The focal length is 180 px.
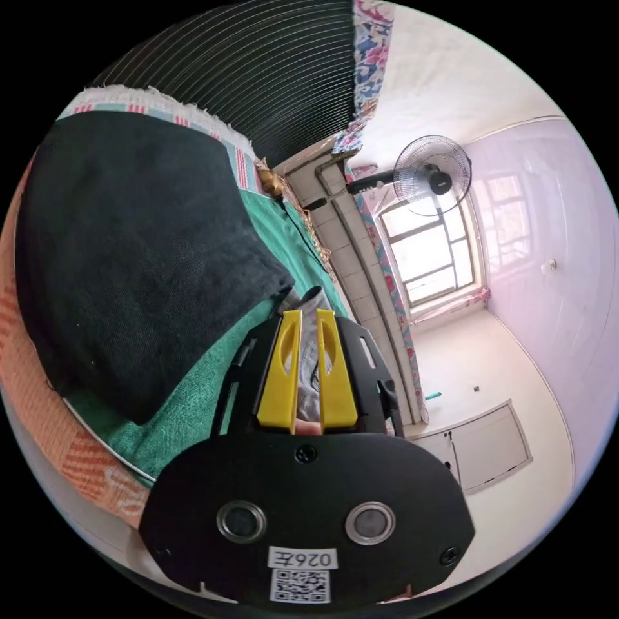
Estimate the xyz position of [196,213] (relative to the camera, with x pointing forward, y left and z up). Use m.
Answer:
(0.210, 0.166, 0.148)

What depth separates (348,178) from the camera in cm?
136.7

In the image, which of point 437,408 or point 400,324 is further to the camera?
point 437,408

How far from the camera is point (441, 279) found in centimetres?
353.3

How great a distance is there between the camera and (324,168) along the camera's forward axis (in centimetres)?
134.9

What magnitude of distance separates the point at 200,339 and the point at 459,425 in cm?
384.4

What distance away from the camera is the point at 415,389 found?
2.36 m

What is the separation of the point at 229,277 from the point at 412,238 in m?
4.08

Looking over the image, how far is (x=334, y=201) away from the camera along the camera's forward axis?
1484 mm

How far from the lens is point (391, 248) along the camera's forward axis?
351.0 cm

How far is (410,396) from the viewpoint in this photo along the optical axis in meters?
2.46

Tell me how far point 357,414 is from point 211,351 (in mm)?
194

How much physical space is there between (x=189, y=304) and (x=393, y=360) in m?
2.42

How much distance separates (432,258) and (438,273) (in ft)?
1.31

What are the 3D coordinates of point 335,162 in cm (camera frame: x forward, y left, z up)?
(129.2, -22.3, 137.2)

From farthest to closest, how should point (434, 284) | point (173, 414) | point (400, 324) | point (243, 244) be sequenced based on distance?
point (434, 284), point (400, 324), point (243, 244), point (173, 414)

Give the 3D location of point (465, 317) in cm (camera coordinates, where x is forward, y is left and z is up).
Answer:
(362.8, -393.3, -6.0)

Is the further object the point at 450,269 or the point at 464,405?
the point at 450,269

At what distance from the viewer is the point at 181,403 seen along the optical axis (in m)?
0.14

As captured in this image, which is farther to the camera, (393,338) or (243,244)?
(393,338)

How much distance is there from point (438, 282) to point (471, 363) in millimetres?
1953

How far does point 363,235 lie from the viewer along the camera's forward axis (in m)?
1.58

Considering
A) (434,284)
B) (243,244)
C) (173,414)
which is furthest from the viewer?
(434,284)
